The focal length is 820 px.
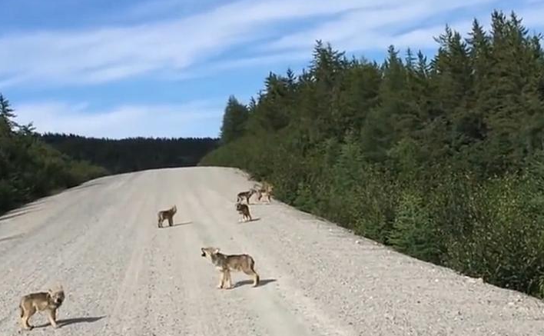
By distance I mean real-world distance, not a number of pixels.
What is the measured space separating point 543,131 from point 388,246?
12747mm

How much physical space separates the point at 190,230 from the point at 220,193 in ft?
39.3

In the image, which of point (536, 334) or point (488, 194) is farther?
point (488, 194)

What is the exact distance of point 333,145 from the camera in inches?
1410

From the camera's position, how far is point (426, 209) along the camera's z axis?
17.2 m

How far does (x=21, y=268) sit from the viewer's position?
16.4 m

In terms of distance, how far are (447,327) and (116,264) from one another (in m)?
8.50

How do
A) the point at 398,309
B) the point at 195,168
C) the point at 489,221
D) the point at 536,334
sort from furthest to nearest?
the point at 195,168, the point at 489,221, the point at 398,309, the point at 536,334

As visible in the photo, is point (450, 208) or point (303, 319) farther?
point (450, 208)

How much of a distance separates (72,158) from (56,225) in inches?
2194

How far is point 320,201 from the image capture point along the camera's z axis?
25664 millimetres

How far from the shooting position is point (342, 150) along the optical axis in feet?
102

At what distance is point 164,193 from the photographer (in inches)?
1359

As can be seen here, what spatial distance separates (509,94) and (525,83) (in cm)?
76

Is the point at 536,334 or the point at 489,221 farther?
the point at 489,221

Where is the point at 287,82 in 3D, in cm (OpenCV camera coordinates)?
(120, -652, 6259)

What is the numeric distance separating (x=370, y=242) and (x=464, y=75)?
18488 millimetres

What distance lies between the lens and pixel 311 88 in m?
48.9

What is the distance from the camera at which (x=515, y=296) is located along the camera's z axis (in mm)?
11045

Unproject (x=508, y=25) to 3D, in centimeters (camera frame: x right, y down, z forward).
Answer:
(1076, -648, 3775)

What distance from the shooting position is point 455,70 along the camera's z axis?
3509 centimetres

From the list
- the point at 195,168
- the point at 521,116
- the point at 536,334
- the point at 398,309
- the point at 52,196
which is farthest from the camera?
the point at 195,168

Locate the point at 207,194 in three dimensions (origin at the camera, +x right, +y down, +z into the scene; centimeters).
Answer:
(-260, 105, 3267)
